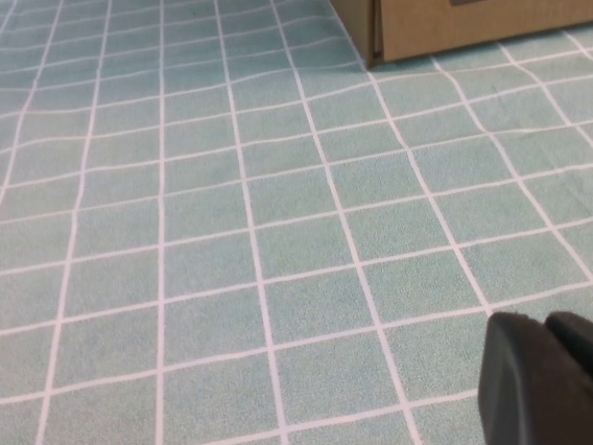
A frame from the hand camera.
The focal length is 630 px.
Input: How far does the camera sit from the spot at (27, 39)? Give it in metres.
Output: It's 0.533 metres away.
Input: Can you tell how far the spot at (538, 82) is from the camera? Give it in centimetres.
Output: It's 40.2 centimetres away.
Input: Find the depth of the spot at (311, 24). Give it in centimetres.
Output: Roughly 49.9 centimetres.
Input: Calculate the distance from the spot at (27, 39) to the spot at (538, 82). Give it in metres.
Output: Somewhere around 0.404 metres.
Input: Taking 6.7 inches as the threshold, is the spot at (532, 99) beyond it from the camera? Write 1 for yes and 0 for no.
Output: 1
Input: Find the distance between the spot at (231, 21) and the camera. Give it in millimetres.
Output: Looks like 520 millimetres.
